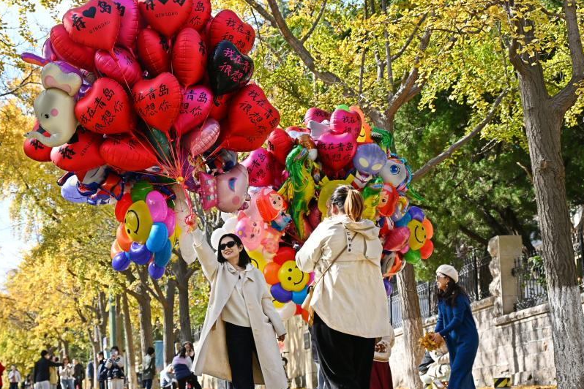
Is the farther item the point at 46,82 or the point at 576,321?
the point at 576,321

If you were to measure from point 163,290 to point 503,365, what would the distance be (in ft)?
78.0

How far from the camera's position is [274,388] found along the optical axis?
9.55 m

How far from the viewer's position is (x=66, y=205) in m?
27.0

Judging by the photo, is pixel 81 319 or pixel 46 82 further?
pixel 81 319

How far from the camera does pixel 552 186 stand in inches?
539

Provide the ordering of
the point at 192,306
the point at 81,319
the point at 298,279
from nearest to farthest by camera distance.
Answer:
the point at 298,279 → the point at 192,306 → the point at 81,319

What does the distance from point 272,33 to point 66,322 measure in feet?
122

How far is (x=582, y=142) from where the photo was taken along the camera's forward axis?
81.0 feet

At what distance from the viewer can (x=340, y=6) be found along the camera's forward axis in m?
20.4

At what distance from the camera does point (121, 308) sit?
44.5 meters

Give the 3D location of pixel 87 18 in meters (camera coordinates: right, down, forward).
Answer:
(-2.14, -1.84, 10.40)

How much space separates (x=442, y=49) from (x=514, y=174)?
986 centimetres

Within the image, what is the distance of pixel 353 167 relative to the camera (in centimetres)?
1278

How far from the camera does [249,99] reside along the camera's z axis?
37.5ft

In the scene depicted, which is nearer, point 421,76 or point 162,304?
point 421,76

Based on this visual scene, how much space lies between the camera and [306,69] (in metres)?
19.8

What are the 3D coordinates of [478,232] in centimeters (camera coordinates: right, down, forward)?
(505, 104, 2725)

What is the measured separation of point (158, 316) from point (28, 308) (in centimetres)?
937

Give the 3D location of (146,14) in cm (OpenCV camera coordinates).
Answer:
(-161, -198, 1098)

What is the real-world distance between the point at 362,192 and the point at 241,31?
2547 millimetres

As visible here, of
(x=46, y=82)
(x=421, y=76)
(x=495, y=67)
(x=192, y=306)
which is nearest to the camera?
(x=46, y=82)

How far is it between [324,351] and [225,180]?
409cm
